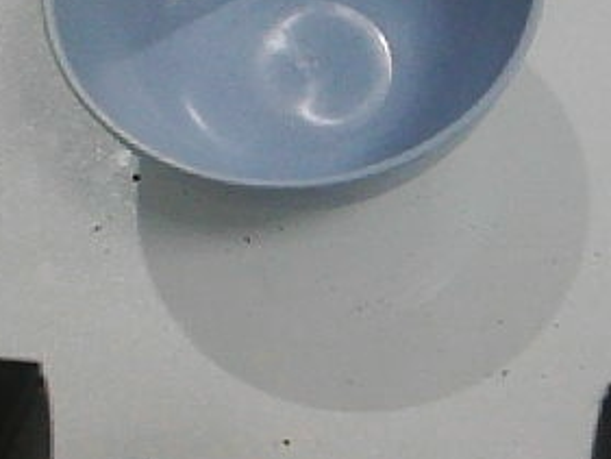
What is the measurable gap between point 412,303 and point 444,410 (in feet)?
0.105

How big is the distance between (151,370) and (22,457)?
0.203 meters

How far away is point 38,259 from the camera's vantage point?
1.051ft

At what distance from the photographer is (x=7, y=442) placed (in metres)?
0.097

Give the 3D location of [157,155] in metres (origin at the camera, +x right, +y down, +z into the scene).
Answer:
(-0.037, -0.018, 0.265)

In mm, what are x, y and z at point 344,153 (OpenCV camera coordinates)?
(12, -23, 324)

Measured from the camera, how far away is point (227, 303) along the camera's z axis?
1.017 ft

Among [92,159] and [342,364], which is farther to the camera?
[92,159]

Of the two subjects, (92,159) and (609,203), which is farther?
(92,159)

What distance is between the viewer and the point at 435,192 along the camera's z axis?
1.049ft

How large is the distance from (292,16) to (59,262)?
109 millimetres

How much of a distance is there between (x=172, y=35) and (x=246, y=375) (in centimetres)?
11.1

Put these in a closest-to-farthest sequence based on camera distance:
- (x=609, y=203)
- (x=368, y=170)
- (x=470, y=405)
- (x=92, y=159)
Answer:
(x=368, y=170) < (x=470, y=405) < (x=609, y=203) < (x=92, y=159)

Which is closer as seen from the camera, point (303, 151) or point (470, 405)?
point (470, 405)

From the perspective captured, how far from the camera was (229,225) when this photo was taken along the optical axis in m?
0.321

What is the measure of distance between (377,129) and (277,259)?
51mm

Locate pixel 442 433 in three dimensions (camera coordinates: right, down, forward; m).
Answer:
(0.037, 0.055, 0.290)

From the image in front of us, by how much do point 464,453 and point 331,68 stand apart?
12.8 cm

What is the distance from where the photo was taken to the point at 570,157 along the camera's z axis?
0.321 meters

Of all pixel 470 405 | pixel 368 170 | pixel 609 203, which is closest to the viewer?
pixel 368 170

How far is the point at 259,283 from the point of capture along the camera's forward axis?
1.023 feet

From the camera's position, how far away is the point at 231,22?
1.130ft

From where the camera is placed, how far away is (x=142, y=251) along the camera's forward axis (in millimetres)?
319
